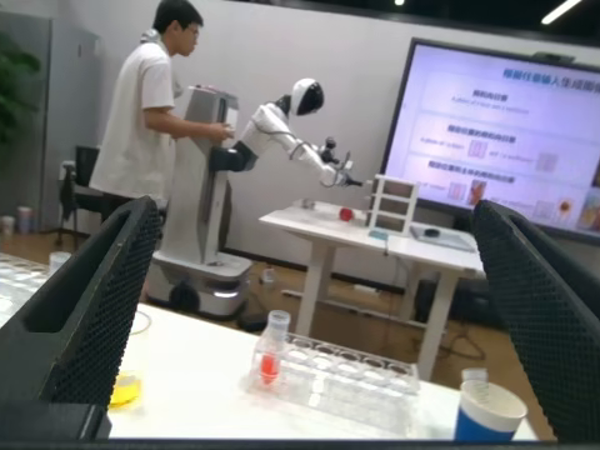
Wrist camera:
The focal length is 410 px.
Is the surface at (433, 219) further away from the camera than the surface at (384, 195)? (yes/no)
Yes
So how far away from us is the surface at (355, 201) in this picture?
Approx. 11.7 feet
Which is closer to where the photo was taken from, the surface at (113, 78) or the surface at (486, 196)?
The surface at (486, 196)
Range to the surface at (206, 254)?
Approx. 8.1 feet
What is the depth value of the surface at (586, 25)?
Approx. 12.7 feet
